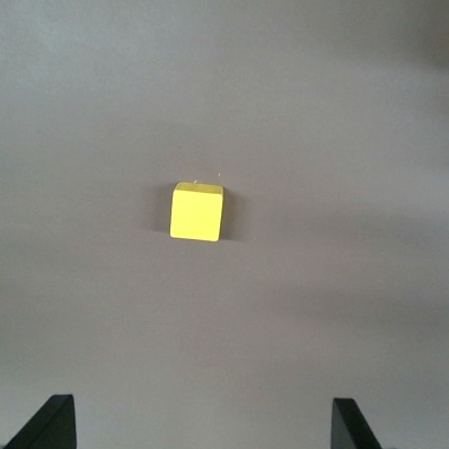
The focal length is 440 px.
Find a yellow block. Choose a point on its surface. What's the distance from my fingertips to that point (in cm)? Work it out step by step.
Where the fingertips would meet: pixel (207, 408), depth ≈ 16.4 cm
Yellow block: pixel (196, 205), depth ≈ 43.3 cm
Ahead = object depth − fingertip depth = 43.3 − 16.4 = 26.9 cm
Right of the fingertips ≈ -2.8 cm
Down from the fingertips ≈ -10.3 cm
Distance = √(ahead² + right² + down²) = √(26.9² + (-2.8)² + (-10.3)²) = 28.9 cm
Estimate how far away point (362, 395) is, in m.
0.549
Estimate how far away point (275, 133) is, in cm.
45.6
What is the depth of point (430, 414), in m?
0.555
